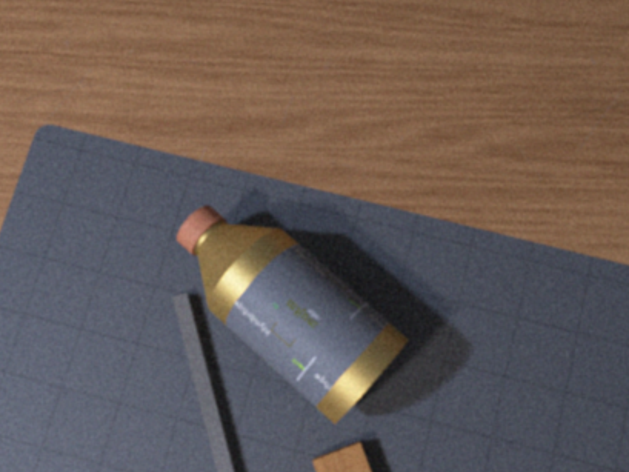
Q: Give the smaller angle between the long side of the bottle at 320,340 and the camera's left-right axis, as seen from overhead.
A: 42°.
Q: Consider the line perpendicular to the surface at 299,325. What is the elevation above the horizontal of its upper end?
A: 82°.
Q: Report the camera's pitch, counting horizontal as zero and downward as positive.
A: 75°.
